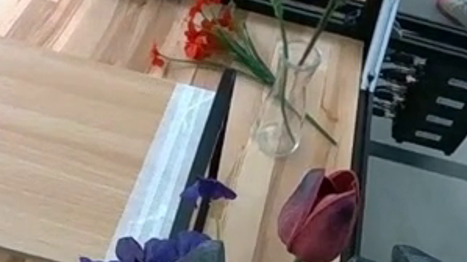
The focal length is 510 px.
> In this image, is the dark red bloom seen at (319,211) narrower than 0.06 m?
[1] No [2] Yes
2
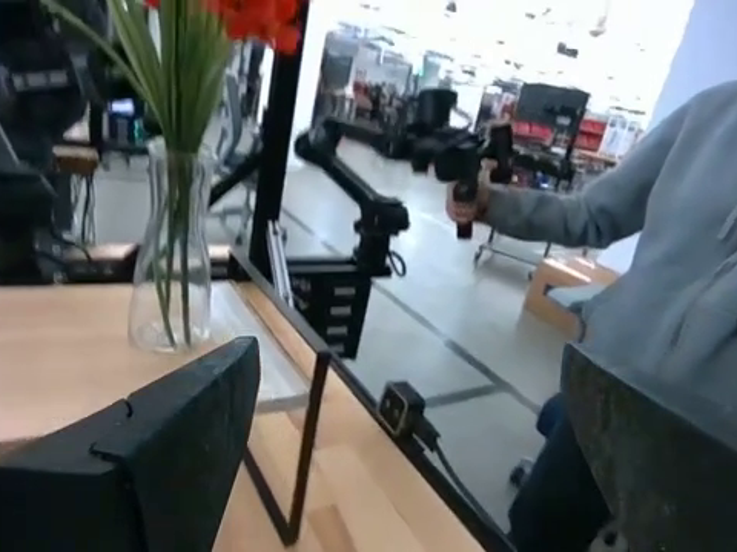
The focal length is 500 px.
> In this image, is the vase seen at (171,293) narrower than 0.09 m?
[1] No [2] Yes
2
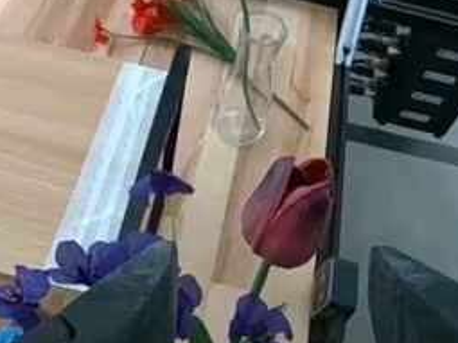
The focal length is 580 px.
> In this image, is the flower seen at (286,214) narrower than 0.021 m?
[1] Yes [2] No
2
